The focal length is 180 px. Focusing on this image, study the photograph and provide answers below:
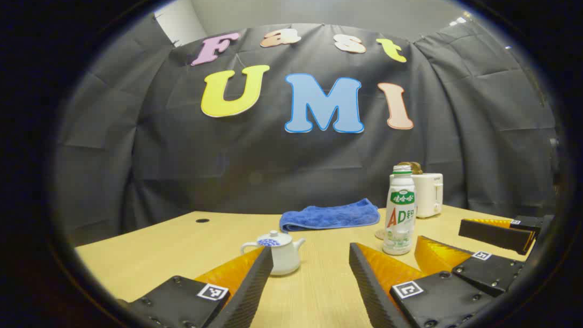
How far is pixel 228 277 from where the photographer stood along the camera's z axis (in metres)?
0.08

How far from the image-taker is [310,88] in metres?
0.74

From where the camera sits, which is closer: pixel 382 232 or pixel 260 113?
pixel 382 232

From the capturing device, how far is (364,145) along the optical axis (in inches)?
28.47

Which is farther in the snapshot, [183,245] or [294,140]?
[294,140]

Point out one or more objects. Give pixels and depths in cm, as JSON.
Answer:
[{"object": "small white ceramic teapot", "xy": [277, 251], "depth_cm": 25.3}]

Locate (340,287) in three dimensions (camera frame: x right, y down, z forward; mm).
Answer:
(72, 222, 199)

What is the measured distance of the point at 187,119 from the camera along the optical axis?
719 millimetres

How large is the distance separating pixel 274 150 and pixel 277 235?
19.79 inches

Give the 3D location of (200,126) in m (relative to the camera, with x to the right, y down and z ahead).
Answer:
(-0.435, -0.205, 0.723)

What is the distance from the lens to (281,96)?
0.74 metres

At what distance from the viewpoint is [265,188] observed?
0.74 meters

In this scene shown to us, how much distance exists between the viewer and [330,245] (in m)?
0.38

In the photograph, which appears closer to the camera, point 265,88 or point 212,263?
point 212,263

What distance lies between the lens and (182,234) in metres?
0.43

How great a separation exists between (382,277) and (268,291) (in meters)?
0.22

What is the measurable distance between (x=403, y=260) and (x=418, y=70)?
1156mm

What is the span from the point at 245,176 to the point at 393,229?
24.39 inches
